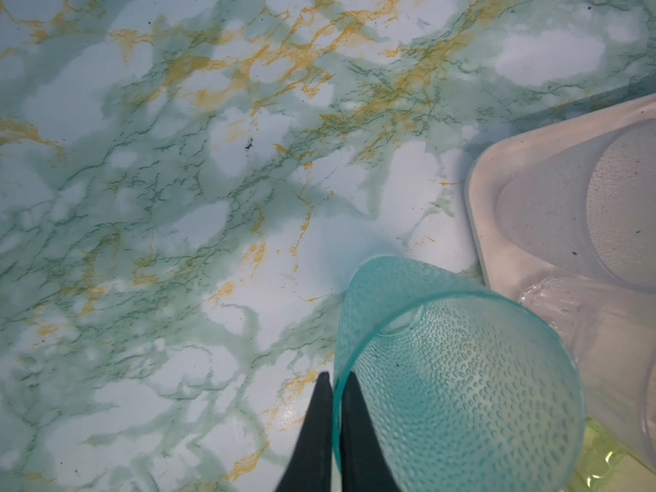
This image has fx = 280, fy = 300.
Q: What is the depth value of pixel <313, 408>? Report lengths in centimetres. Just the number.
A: 7.8
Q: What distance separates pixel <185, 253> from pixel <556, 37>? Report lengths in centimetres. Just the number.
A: 30.8
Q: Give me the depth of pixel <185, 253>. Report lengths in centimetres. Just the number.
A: 19.6
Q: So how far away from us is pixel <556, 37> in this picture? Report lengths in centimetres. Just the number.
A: 19.1
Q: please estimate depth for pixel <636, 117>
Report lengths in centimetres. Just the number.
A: 19.4
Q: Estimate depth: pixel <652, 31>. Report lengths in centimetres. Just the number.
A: 19.2
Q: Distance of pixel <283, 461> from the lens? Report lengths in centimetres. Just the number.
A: 21.0
